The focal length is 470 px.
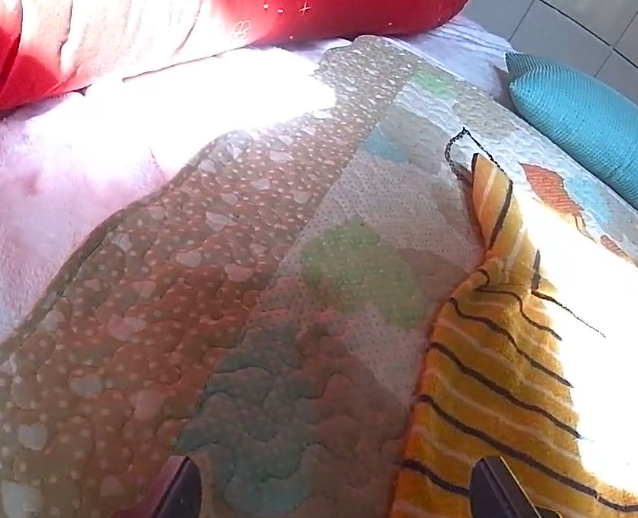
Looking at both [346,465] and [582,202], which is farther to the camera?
[582,202]

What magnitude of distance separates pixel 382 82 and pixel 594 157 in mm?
364

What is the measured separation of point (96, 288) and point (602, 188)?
2.205 ft

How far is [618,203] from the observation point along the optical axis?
605 mm

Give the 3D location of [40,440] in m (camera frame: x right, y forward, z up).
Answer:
(-0.111, 0.151, -0.066)

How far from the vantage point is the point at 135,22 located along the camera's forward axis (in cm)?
32.4

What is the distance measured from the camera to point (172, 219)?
0.268 m

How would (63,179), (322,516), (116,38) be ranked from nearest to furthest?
(322,516) → (63,179) → (116,38)

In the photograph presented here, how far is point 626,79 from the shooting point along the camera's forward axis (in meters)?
1.784

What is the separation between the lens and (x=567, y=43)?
1.809 metres

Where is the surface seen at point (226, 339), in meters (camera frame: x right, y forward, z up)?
(-0.045, 0.220, -0.038)

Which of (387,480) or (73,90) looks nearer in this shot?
(387,480)

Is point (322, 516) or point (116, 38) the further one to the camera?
point (116, 38)

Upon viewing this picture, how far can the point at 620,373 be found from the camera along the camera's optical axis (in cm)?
31.8

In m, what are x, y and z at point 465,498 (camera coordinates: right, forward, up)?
(0.068, 0.189, -0.109)

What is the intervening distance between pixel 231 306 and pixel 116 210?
0.099 metres

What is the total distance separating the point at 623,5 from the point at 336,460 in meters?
2.350

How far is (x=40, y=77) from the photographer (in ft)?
0.929

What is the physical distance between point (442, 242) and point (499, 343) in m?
0.105

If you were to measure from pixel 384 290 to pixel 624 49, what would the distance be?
7.324 feet

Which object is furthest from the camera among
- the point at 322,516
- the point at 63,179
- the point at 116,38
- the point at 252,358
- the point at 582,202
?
the point at 582,202

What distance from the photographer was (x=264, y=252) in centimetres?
27.7

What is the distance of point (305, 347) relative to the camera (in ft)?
0.771
